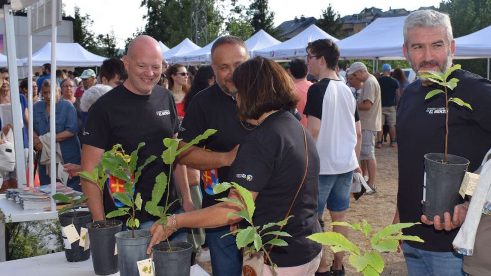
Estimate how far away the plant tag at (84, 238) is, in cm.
208.6
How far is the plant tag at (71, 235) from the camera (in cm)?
204.9
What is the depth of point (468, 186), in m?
1.414
